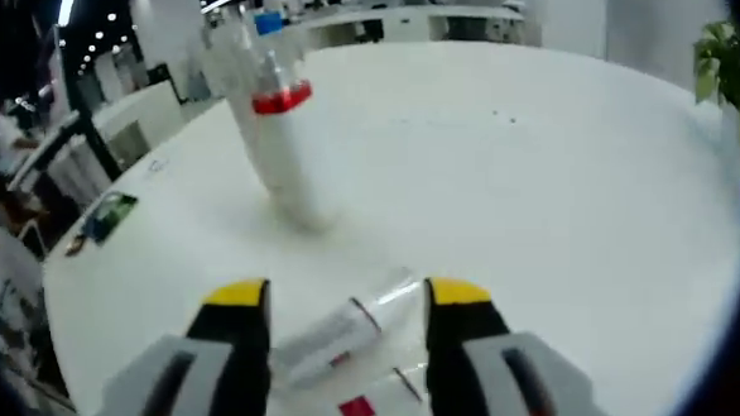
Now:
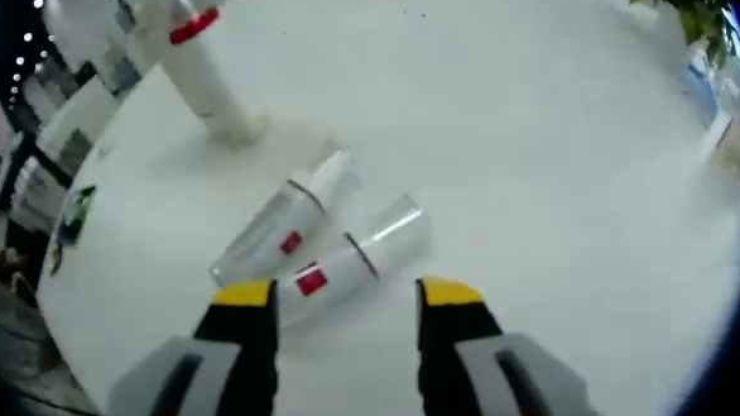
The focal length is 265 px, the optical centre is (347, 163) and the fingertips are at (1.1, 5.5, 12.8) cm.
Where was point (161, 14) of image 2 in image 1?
[247, 72]
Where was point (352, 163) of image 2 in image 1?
[417, 287]
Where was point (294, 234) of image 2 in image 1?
[346, 353]
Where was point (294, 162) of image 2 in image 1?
[359, 271]
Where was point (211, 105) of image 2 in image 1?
[283, 180]
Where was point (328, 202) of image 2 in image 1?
[385, 324]
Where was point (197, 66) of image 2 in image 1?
[278, 140]
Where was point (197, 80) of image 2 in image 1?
[275, 153]
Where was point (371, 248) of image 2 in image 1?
[417, 374]
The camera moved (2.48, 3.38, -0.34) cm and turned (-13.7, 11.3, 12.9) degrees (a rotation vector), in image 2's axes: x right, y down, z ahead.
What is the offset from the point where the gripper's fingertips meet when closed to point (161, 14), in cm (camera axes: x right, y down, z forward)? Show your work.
Match in image 1: (247, 72)
Lens distortion: too large to triangulate
Depth by eye ≈ 15.0 cm
Right of the camera ≈ -15.3 cm
Down from the camera ≈ -12.2 cm
From the fingertips = (right, down, depth) − fingertips = (-15.3, -12.2, 15.0) − (1.1, 5.5, 12.8) = (-16.4, -17.7, 2.2) cm
Between the fingers? no
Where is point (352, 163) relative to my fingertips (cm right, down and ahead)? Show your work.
Match in image 1: (417, 287)
Lens distortion: too large to triangulate
Depth by eye ≈ 19.6 cm
Right of the camera = (x − centre x) × depth / focal length = (352 − 347) × 19.6 / 265 = 0.4 cm
Down from the camera = (y − centre y) × depth / focal length = (163 − 163) × 19.6 / 265 = 0.0 cm
From the fingertips = (right, down, depth) − fingertips = (0.4, 0.0, 19.6) − (1.1, 5.5, 12.8) = (-0.7, -5.5, 6.8) cm
Between the fingers? no
